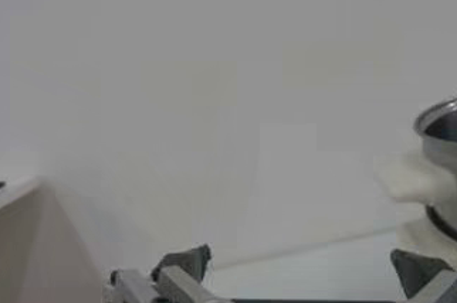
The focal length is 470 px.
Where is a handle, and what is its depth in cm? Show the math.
Location: (419, 183)
Endpoints: (386, 190), (448, 170)
Span in pixels = √((448 - 386)² + (190 - 170)²) = 65 px
True span ≈ 4.6 cm
Depth = focal length · true span / span in pixels = 470 · 4.6 / 65 = 33.3 cm
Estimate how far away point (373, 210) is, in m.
0.703
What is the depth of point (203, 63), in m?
0.658
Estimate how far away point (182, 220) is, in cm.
70.8
